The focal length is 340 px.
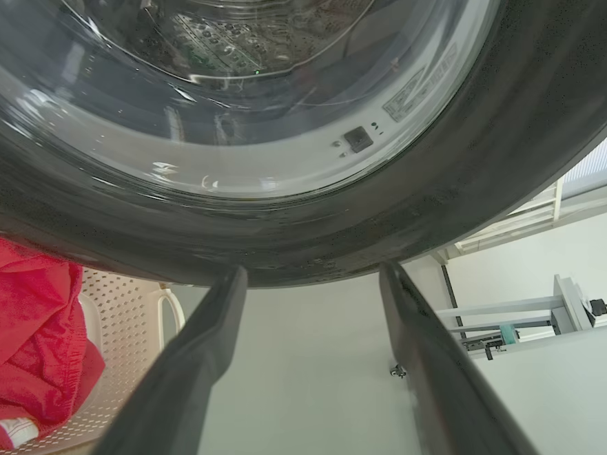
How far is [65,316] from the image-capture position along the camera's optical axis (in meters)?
0.364

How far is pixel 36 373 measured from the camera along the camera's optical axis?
350mm

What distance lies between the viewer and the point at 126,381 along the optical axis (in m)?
0.433

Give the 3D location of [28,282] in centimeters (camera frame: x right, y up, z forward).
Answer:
(-26.3, -5.3, 33.1)

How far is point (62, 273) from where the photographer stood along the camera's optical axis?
1.139 feet

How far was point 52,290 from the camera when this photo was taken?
0.346 m

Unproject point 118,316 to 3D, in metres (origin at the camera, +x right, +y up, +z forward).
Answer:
(-0.254, -0.123, 0.477)

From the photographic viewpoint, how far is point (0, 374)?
0.319m

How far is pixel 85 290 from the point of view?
483mm

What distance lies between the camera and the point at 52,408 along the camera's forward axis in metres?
0.347

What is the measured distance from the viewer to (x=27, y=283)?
330 millimetres
